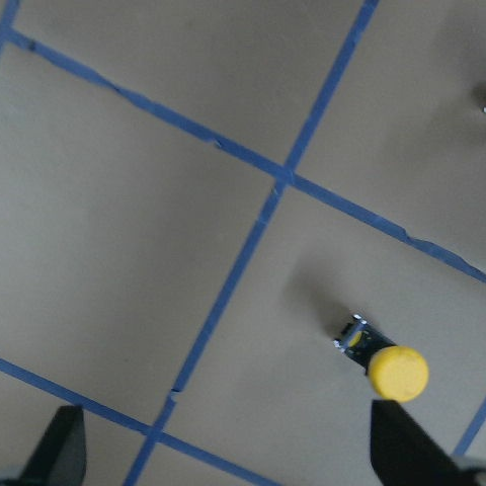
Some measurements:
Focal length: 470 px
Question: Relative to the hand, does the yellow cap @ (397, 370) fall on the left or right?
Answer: right

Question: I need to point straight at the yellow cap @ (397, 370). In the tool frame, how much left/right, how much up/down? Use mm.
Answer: right by 126 millimetres and down by 42 millimetres

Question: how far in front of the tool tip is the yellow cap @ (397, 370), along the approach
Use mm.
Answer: 152 millimetres

